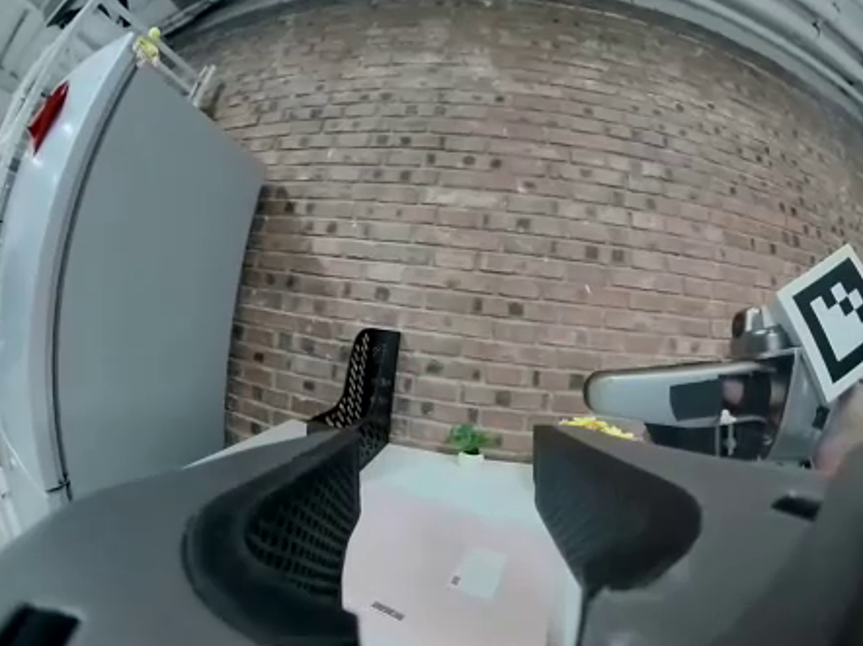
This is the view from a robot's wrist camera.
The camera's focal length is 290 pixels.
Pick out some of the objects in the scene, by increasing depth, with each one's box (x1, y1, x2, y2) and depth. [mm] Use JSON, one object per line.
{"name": "small green plant", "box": [449, 424, 500, 455], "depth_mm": 658}
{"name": "black mesh chair", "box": [308, 328, 400, 468], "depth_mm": 742}

